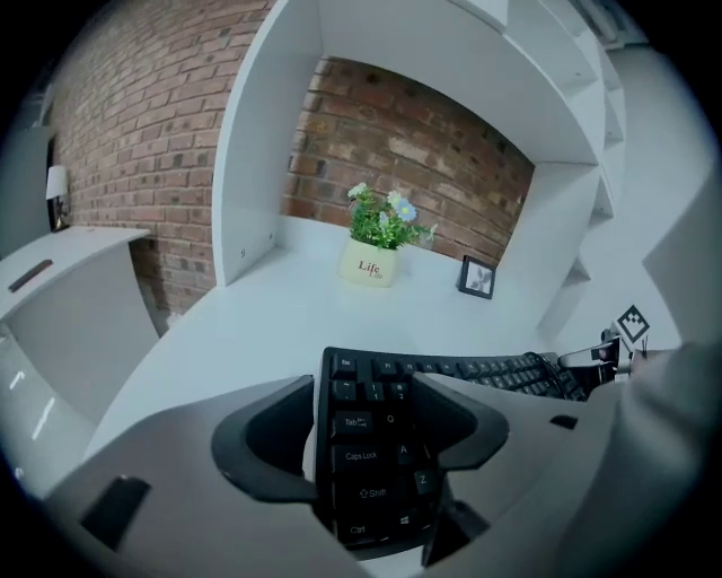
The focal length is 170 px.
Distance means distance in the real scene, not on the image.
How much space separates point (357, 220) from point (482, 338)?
0.329 meters

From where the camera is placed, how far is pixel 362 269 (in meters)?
0.312

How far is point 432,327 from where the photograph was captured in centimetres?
26.8

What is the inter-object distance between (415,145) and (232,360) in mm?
597

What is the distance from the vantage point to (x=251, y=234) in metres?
0.254

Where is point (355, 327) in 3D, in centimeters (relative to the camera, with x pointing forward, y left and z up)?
(22.0, 0.8, -5.0)

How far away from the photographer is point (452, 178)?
0.432 m

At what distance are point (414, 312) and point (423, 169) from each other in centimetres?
41.2

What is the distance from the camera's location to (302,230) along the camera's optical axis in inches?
15.43

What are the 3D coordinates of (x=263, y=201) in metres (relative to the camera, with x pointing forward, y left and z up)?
(0.265, 0.179, 0.162)

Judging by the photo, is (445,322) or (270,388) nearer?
(270,388)

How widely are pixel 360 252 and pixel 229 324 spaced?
0.229 m

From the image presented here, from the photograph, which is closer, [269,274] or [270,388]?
[270,388]

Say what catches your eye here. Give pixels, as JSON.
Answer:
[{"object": "keyboard", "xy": [379, 474]}]

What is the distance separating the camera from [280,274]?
0.284m

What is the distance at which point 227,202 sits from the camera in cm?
16.4

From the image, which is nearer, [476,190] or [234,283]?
[234,283]

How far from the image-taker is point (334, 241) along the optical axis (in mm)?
413
